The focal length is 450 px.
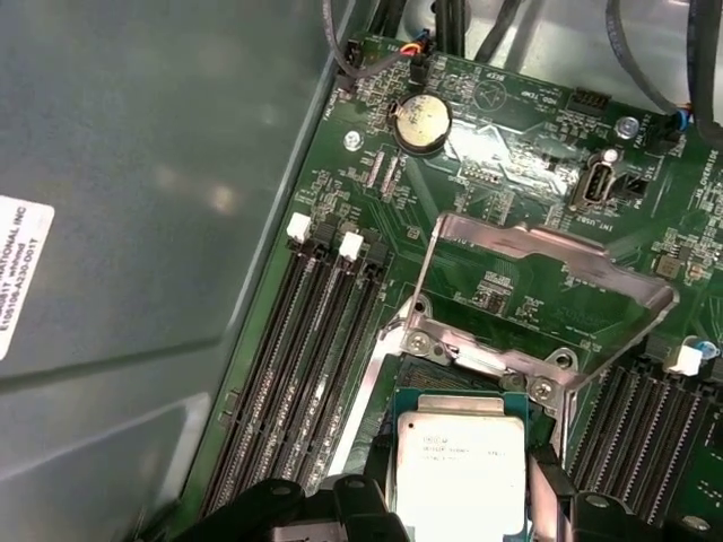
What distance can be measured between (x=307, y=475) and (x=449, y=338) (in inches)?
3.08

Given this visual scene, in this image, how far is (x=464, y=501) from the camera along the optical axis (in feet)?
0.48

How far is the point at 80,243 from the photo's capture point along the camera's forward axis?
89mm

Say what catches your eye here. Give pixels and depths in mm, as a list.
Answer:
- cover [610, 272]: 109 mm
- socket [446, 376]: 164 mm
- chip [458, 475]: 147 mm

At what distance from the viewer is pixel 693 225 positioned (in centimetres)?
15.7

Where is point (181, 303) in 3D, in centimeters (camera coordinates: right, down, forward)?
(-5.4, 0.7, 13.4)

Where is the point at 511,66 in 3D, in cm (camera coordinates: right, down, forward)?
(6.3, -8.8, 18.3)

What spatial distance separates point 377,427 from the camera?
170 mm

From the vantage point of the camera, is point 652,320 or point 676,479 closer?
point 652,320

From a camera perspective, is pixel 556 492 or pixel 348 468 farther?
pixel 348 468

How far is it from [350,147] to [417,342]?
0.263ft

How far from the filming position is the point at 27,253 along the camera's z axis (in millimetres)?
79

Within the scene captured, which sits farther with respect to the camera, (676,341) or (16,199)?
(676,341)

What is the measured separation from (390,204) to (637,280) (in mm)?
91

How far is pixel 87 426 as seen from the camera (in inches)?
4.42

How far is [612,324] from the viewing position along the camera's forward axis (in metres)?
0.16

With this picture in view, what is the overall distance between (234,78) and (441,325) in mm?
100

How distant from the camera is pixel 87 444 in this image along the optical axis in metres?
0.12
